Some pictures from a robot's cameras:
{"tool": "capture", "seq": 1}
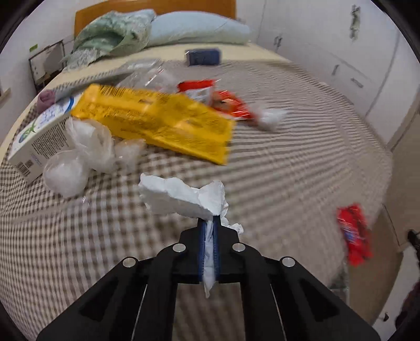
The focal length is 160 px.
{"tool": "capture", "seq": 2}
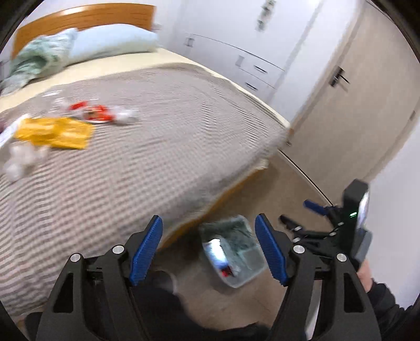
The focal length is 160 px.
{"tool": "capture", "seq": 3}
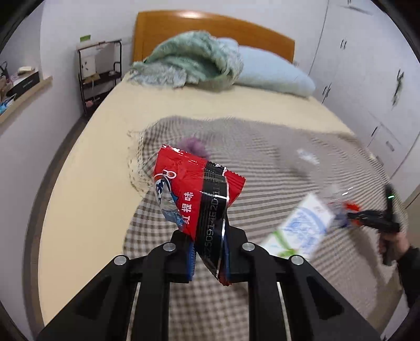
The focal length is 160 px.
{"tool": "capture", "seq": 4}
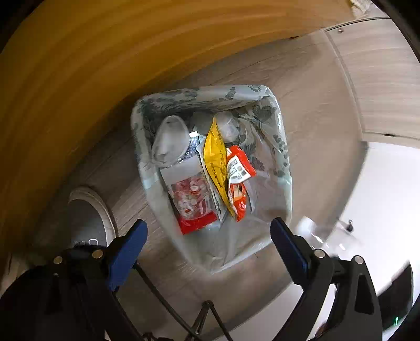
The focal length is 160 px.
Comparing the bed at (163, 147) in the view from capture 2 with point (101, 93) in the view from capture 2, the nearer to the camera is the bed at (163, 147) in the view from capture 2.
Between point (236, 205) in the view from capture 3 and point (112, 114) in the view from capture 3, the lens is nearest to point (236, 205) in the view from capture 3.
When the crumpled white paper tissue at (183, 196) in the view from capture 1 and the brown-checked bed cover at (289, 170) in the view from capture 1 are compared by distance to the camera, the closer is the crumpled white paper tissue.
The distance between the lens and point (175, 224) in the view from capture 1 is 14.6 centimetres.
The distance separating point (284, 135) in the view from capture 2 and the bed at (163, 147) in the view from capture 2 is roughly 62.4 centimetres.
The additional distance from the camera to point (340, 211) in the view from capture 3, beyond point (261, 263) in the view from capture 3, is 27.4 centimetres.
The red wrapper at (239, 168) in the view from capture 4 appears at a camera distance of 29.8 centimetres.
